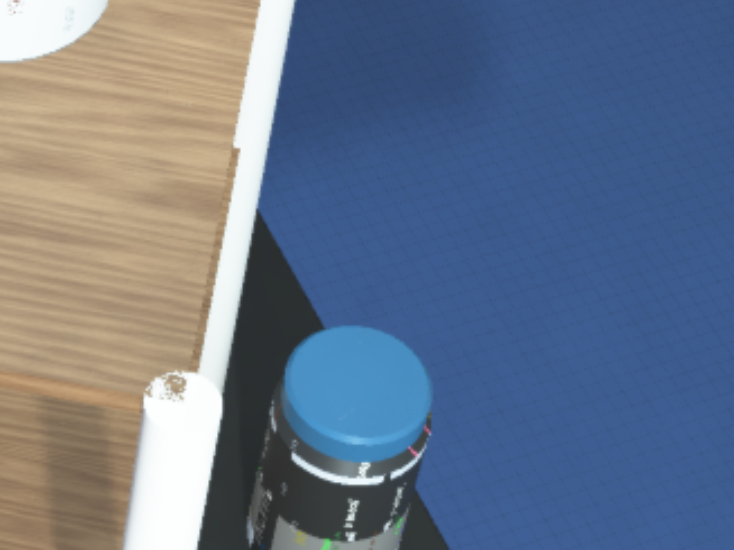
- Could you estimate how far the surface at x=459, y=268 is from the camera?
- 2.18 m.
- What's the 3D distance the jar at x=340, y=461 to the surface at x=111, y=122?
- 0.36 m.
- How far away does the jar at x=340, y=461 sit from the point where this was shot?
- 1.09 m.
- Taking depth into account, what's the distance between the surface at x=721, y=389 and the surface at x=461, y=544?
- 0.25 m.
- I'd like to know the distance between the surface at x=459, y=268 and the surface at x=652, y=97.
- 0.26 m.
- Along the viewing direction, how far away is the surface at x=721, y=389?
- 2.14 m.
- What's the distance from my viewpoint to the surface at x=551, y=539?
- 2.03 m.
